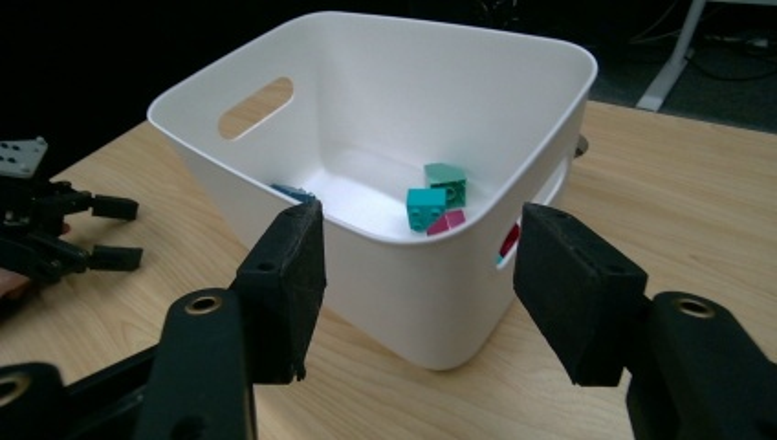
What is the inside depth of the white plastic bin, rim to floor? approximately 14.1 cm
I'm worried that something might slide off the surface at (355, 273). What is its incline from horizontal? approximately 87°
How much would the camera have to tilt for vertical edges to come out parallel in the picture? approximately 46°
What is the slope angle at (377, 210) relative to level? approximately 2°
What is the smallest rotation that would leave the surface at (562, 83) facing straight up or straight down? approximately 84°
